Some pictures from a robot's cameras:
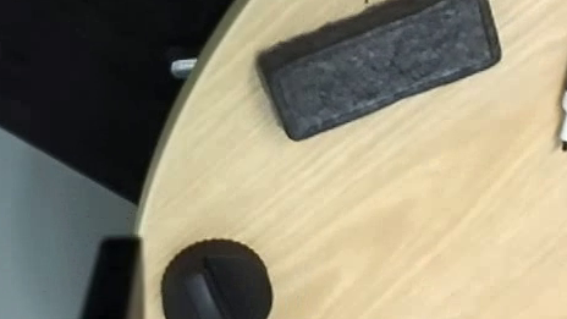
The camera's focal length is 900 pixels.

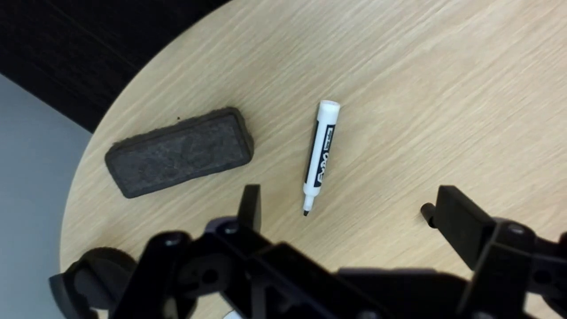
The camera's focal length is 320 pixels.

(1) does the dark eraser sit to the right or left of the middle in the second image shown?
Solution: Left.
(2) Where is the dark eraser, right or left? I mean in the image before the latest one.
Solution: Right.
